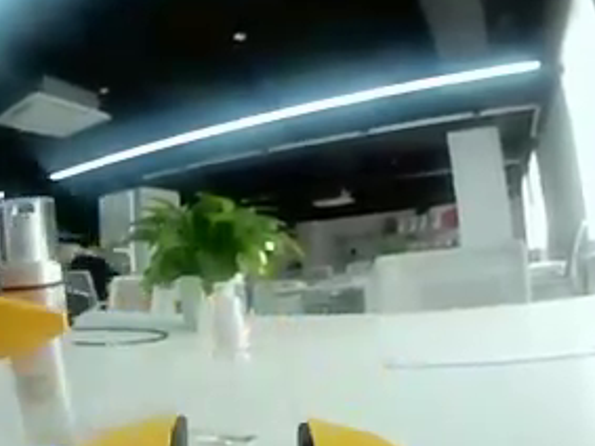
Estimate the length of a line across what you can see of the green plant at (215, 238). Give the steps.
Actual size ~ 29.6 cm
Opposite edges: (152, 257), (279, 219)
Apparent size = sqrt((279 - 152)**2 + (257 - 219)**2) = 133 px
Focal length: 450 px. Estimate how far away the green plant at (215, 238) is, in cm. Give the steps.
Depth = focal length * actual size / apparent size = 450 * 29.6 / 133 = 100.2 cm
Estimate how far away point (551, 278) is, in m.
2.17
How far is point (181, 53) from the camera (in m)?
3.31
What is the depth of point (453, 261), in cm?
117.3
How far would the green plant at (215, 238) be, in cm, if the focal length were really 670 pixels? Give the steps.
Depth = focal length * actual size / apparent size = 670 * 29.6 / 133 = 149.1 cm
